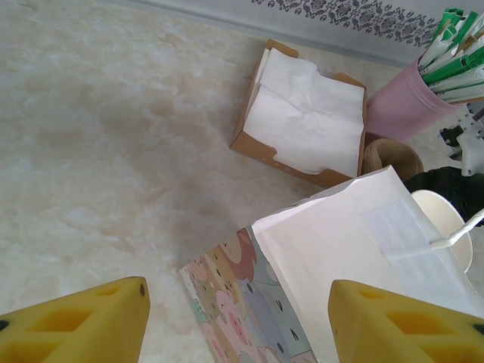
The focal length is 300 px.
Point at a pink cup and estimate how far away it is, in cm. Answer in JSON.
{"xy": [404, 107], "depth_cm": 48.3}
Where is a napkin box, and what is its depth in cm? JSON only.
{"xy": [244, 144], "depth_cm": 45.1}
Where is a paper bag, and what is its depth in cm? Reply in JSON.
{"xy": [258, 289], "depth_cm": 16.7}
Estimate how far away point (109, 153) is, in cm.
41.2
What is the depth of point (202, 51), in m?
0.532
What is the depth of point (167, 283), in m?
0.376
